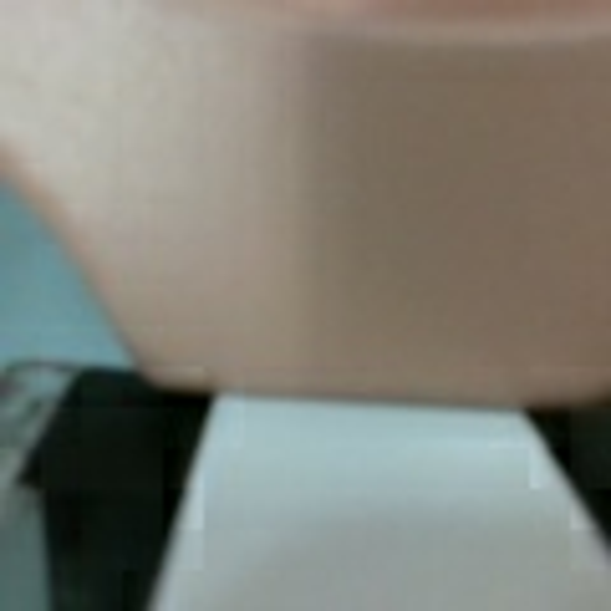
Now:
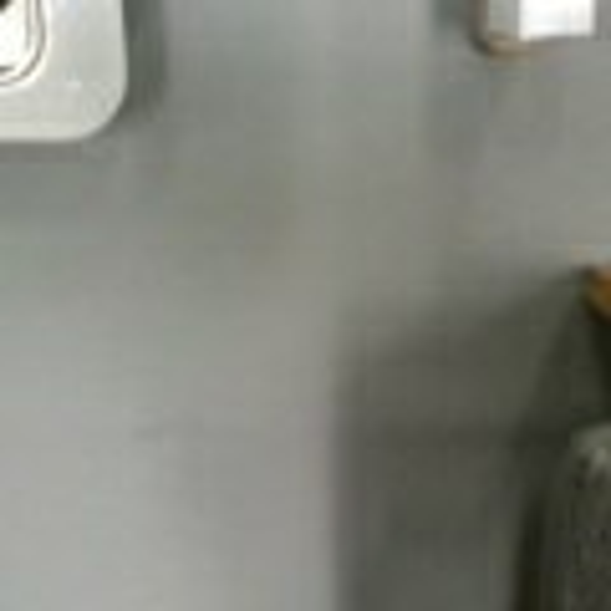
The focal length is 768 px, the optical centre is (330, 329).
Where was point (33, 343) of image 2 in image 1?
out of view
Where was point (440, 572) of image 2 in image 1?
out of view
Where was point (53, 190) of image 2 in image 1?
out of view
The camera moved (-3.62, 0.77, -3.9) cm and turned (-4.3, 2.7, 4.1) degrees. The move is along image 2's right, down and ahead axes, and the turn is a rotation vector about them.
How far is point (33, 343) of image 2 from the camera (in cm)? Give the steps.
Match in image 1: out of view, so can't triangulate
Estimated depth ≈ 26.6 cm
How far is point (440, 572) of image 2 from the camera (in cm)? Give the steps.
Match in image 1: out of view, so can't triangulate
Estimated depth ≈ 32.7 cm
